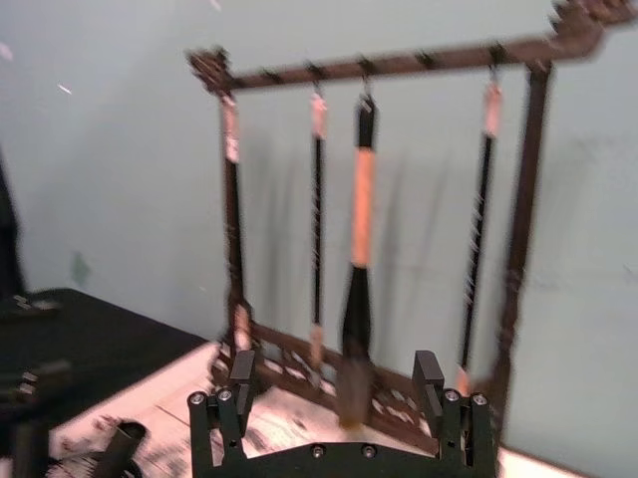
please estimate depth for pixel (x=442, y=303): The depth of pixel (x=442, y=303) is 0.392 m.
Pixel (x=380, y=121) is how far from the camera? In this image, the depth of pixel (x=380, y=121) is roughly 0.386 m.
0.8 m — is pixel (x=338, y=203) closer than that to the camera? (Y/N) Y.
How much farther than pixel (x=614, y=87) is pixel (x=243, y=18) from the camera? How much farther pixel (x=243, y=18) is than pixel (x=614, y=87) from the camera: 0.160 m.
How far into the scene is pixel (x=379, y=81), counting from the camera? The photo places pixel (x=379, y=81) at a depth of 0.379 m.
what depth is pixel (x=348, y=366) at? Relative to the camera, pixel (x=348, y=366) sits at a depth of 0.300 m.
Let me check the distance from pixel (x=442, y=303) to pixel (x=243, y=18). Between pixel (x=442, y=303) and pixel (x=243, y=18), the distance is 0.386 m.
